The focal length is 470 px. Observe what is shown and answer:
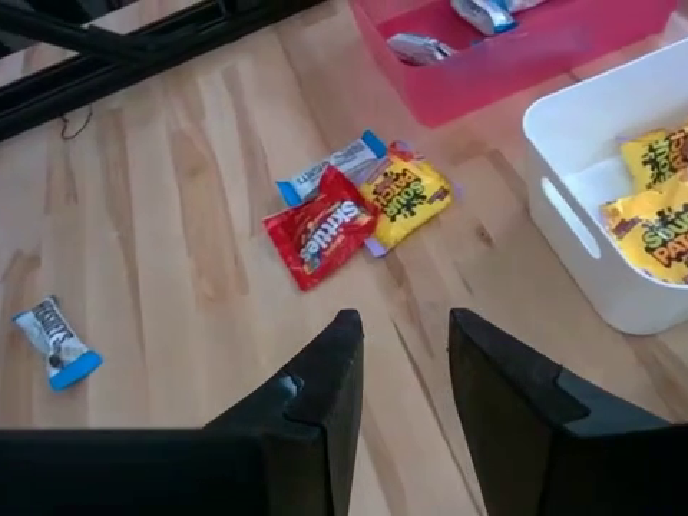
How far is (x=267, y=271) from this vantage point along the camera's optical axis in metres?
0.357

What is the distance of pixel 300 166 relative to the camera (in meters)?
0.405

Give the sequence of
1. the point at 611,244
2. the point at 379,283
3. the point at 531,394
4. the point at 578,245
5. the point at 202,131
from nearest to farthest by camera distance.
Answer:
the point at 531,394, the point at 611,244, the point at 578,245, the point at 379,283, the point at 202,131

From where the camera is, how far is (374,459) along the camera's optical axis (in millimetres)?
269

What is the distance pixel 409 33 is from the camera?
0.458 metres

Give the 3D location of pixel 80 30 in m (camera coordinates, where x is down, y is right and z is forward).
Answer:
(-0.234, -0.270, 0.489)

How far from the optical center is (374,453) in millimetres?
271

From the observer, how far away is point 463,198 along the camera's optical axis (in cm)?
34.5

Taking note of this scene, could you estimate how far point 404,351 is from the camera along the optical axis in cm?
29.7

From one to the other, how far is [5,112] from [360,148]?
433mm

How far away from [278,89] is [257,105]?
0.027 meters

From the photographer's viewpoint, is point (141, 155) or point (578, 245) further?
point (141, 155)

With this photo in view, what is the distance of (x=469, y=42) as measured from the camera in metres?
0.428

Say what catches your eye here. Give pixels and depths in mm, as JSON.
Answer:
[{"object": "yellow packet", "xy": [403, 199], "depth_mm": 339}, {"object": "red packet", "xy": [321, 228], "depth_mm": 343}]

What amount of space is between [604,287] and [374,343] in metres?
0.142

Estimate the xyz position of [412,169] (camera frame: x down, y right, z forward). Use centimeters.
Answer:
(-6.6, 5.2, 34.7)

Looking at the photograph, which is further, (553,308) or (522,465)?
(553,308)

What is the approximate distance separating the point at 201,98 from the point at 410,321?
0.340 metres
